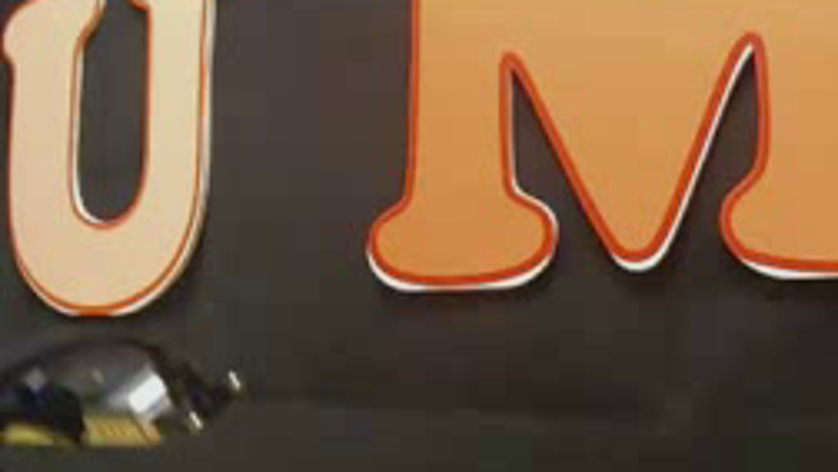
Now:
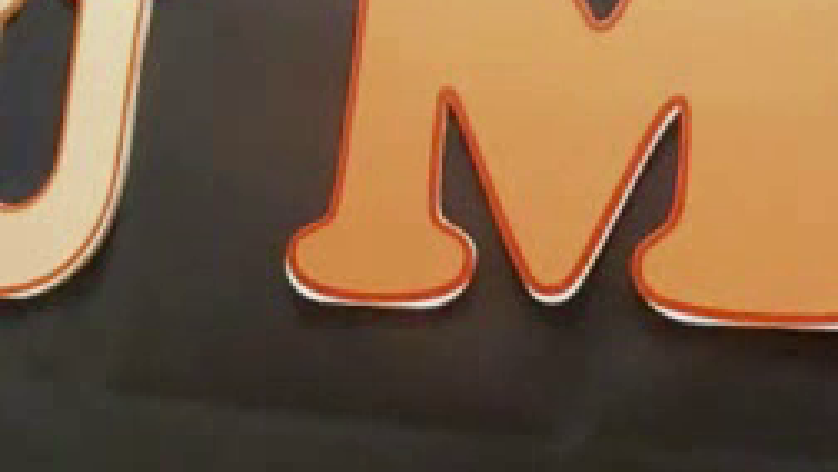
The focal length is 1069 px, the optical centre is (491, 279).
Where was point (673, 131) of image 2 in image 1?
[749, 71]
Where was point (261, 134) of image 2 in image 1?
[332, 123]
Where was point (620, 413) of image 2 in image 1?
[728, 383]
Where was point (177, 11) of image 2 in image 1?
[239, 8]
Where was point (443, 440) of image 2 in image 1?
[549, 426]
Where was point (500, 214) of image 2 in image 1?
[577, 179]
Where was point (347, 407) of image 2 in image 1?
[448, 397]
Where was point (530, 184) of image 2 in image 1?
[605, 144]
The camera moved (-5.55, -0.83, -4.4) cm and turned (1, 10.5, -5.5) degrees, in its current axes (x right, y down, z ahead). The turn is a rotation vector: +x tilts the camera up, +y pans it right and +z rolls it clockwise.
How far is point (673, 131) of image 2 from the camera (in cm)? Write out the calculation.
In image 1: (749, 71)
Lens distortion: too large to triangulate
Estimated depth ≈ 58.4 cm
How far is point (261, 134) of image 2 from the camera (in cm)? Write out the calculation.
In image 1: (332, 123)
Lens distortion: too large to triangulate
Estimated depth ≈ 67.9 cm
